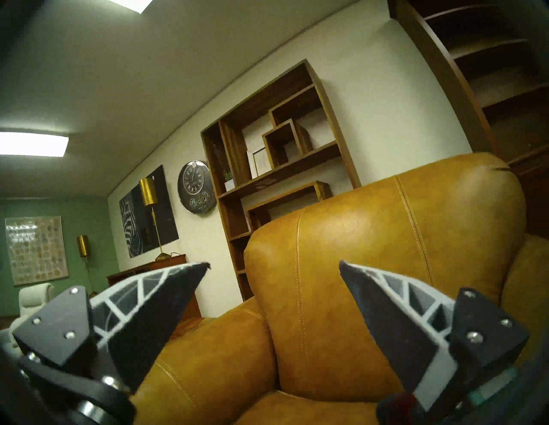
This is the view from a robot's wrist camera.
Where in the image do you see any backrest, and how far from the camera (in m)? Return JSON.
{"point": [360, 234], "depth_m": 0.47}
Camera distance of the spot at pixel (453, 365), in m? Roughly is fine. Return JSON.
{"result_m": 0.04}
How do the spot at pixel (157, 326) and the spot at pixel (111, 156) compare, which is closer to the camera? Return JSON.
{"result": "spot at pixel (157, 326)"}
